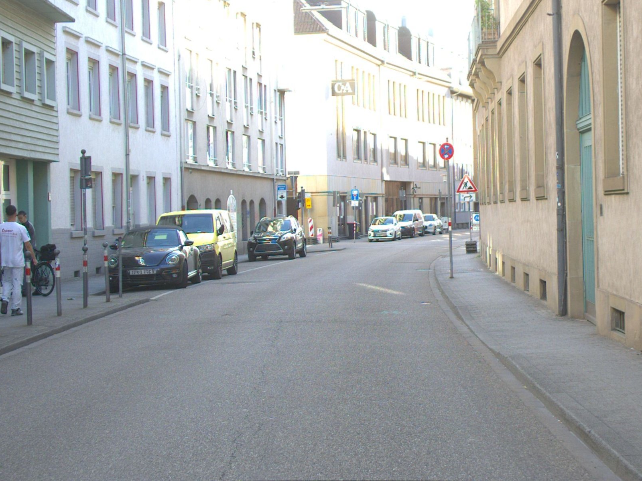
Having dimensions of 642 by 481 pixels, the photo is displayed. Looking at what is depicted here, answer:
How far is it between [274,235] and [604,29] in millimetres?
36579

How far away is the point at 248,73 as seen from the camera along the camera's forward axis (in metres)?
59.1

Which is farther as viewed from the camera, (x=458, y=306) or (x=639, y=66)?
(x=458, y=306)

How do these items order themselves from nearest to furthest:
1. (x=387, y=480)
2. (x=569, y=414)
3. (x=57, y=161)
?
(x=387, y=480) < (x=569, y=414) < (x=57, y=161)

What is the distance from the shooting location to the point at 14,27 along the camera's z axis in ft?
93.1

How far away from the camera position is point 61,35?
3274 centimetres

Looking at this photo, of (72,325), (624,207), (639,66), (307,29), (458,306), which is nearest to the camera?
(639,66)

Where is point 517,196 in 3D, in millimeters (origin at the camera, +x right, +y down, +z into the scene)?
(4212, -934, 29402)

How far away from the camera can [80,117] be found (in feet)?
116

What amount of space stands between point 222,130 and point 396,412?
4427 cm

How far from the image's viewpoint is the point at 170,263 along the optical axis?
1227 inches

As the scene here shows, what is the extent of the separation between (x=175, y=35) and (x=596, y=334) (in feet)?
105

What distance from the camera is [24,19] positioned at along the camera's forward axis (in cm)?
2945

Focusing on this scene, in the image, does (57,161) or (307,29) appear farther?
(307,29)

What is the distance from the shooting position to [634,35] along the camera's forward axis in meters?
15.9

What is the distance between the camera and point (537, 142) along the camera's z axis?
83.2 feet

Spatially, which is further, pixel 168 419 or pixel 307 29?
pixel 307 29

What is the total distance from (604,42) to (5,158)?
42.2 ft

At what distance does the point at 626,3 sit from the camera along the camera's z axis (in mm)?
15791

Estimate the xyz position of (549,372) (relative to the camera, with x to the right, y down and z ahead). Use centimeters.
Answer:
(212, 121, 1268)

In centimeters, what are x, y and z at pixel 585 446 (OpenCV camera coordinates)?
(178, 138, 925)

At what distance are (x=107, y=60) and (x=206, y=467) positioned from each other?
31.3m

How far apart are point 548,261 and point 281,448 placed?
47.8 feet
